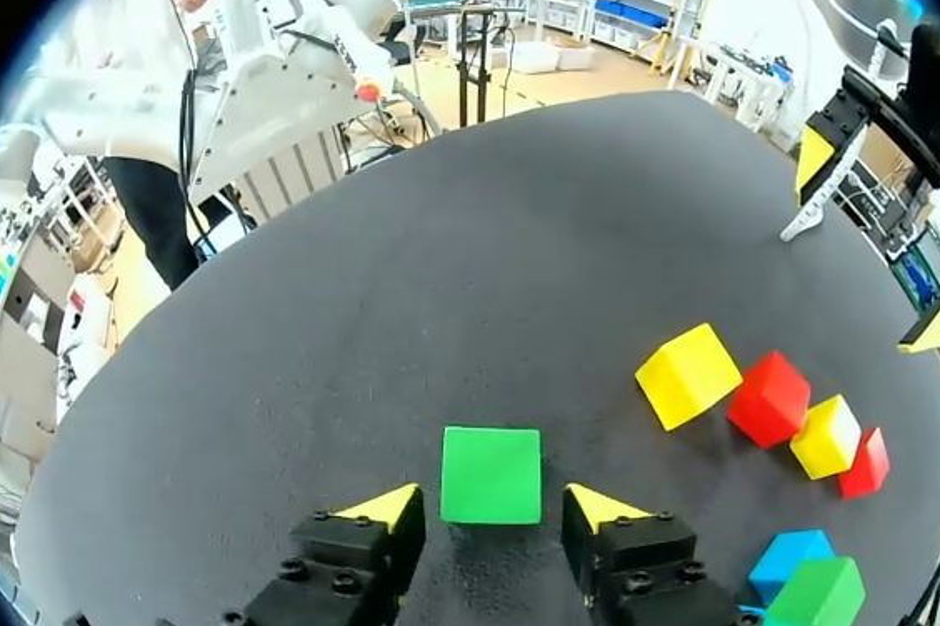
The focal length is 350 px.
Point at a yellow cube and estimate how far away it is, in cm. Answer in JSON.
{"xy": [689, 375], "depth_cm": 12.0}
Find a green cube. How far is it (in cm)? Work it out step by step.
Pixel: (492, 470)
Edge pixels: (442, 475), (540, 475)
Size in the image = 540 - 442 = 98 px
True size ≈ 2.9 cm
Depth = focal length * true size / size in the image = 350 * 2.9 / 98 = 10.4 cm
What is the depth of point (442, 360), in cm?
14.8
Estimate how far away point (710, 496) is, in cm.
12.9
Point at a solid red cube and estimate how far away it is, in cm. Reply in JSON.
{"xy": [770, 403], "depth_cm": 12.1}
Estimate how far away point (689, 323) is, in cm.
16.7
